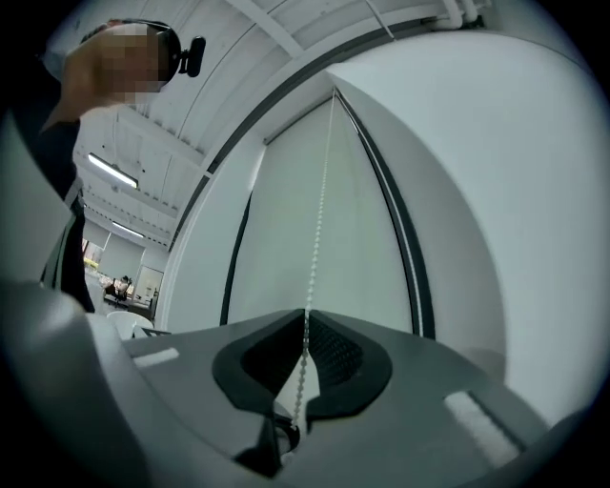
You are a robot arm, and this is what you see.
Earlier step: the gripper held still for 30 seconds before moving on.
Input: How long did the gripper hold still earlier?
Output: It held still for 30 seconds.
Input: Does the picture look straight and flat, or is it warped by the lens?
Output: Warped, with a strong fisheye curve and dark corners.
Input: the depth at the blind located at x=277, y=249? In cm, please. Answer in JSON.
Output: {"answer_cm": 51.2}
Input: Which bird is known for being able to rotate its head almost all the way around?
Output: The owl
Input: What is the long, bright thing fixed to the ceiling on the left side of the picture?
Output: It is a tube-style ceiling light.
Input: How far from the spot at x=260, y=266 is the blind located at x=277, y=249? In cm, please. Answer in JSON.
Output: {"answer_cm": 10.5}
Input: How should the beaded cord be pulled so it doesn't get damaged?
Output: Pull it gently and steadily, straight along its length, without yanking.
